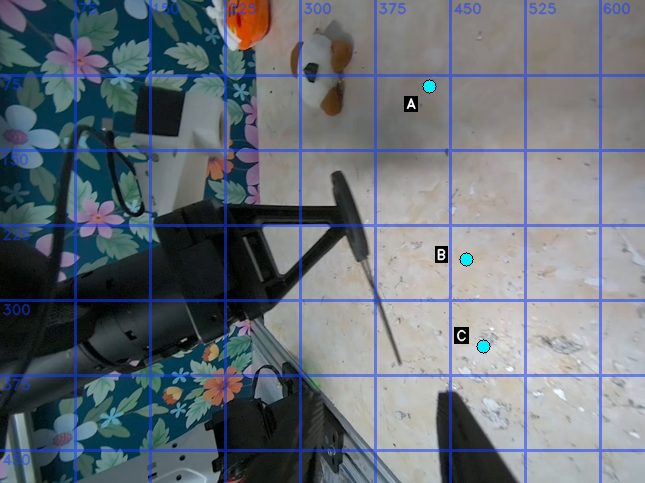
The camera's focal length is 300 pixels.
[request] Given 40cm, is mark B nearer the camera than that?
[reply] Yep
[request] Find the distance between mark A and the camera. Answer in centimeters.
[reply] 24.4
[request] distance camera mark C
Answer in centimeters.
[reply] 22.0
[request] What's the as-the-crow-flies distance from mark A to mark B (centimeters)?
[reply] 14.1
